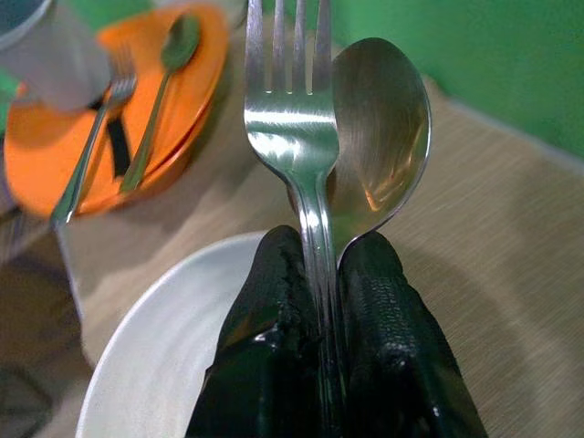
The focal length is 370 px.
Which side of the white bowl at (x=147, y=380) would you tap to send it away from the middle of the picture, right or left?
right
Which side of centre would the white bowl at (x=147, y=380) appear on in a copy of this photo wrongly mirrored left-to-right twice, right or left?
left
